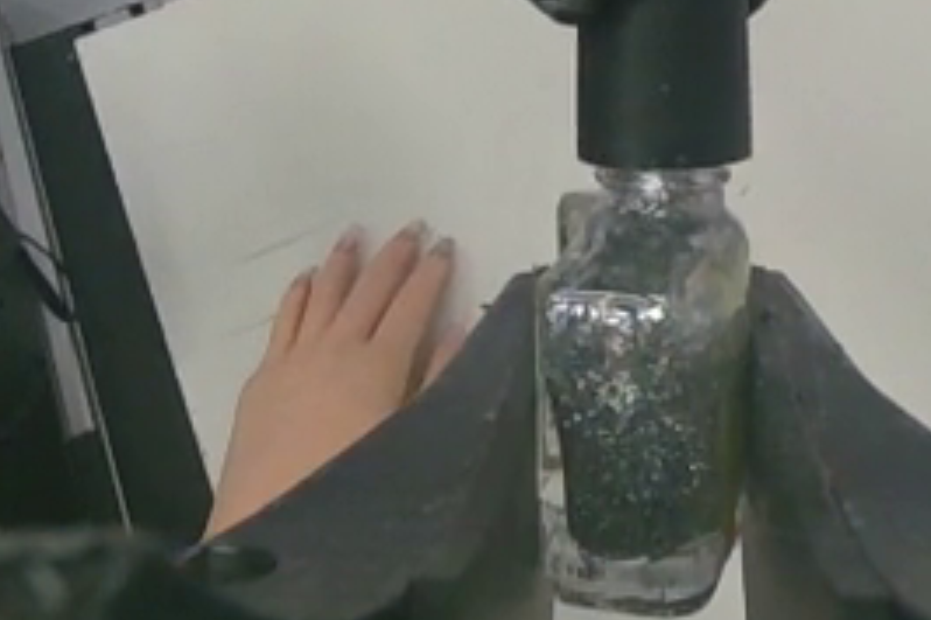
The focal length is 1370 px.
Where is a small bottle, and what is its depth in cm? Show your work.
Location: (642, 299)
Opposite edges: (634, 610), (648, 172)
Apparent span = √((648 − 634)² + (610 − 172)²) = 438 px
Physical span ≈ 3.8 cm
Distance = focal length × physical span ÷ apparent span = 1370 × 3.8 ÷ 438 = 11.9 cm
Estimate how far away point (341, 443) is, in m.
0.529
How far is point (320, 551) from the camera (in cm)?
7.6
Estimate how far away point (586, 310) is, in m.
0.117
